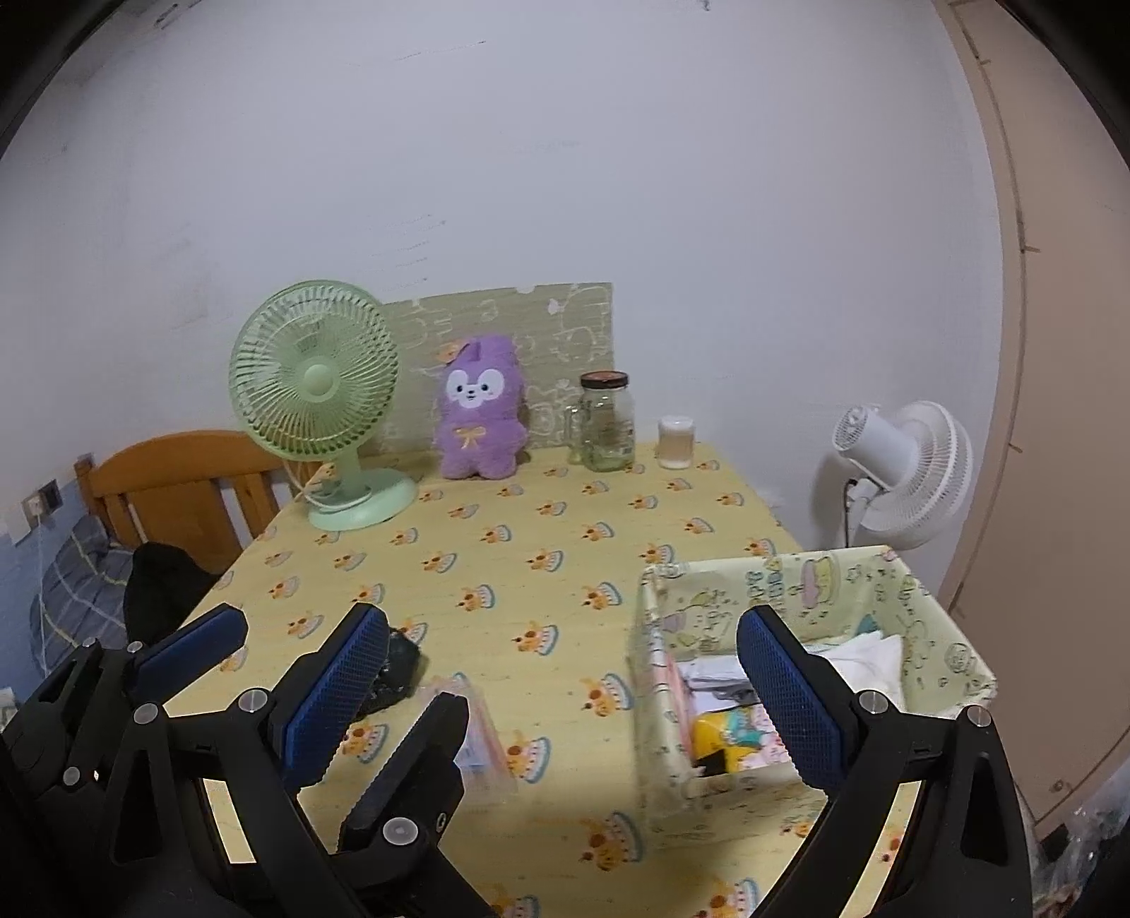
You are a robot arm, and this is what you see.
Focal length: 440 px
Query: Could you tell me whether the plush would fit into a gap 8 cm wide?
Result: no
Query: From the plush near (x=482, y=409), how far is the green fan near (x=318, y=396)?
Result: about 25.1 cm
Query: How far is the jar near (x=606, y=423) away from the small cup near (x=676, y=442)?
Result: about 11.0 cm
Query: ok so the desk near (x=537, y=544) and the plush, which one is further away from the camera in this shot
Result: the plush
Query: Out of the small cup and the green fan, which one is the farther away?
Result: the small cup
